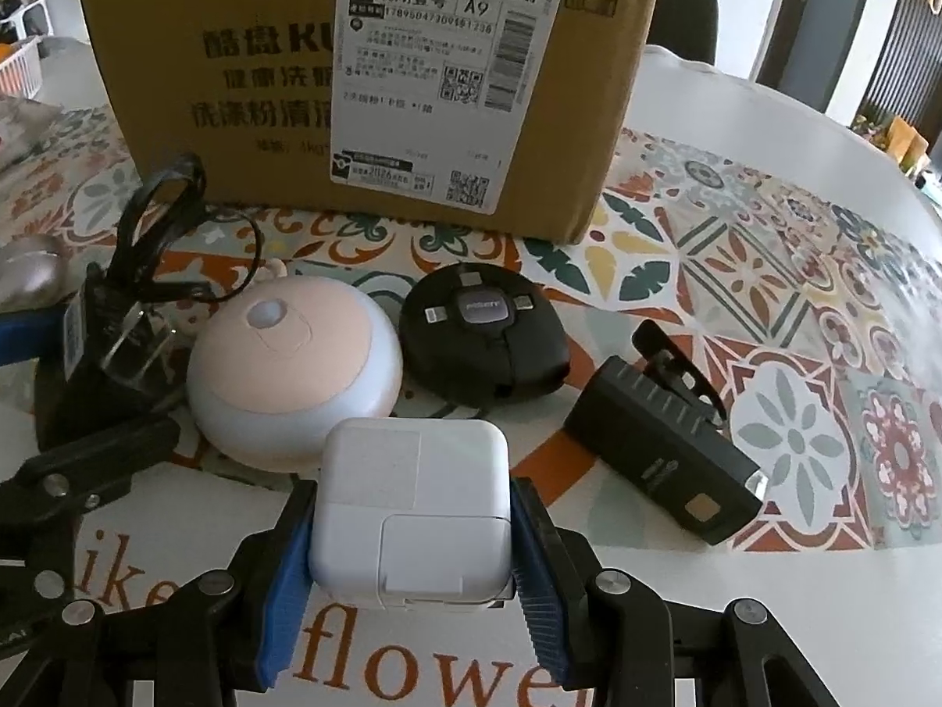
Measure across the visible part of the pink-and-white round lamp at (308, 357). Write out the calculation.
True size ≈ 6.8 cm
Endpoints: (205, 435), (378, 306)
Size in the image = √((378 − 205)² + (435 − 306)²) = 216 px
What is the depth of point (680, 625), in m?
0.07
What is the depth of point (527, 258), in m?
0.21
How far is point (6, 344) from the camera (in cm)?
12.2
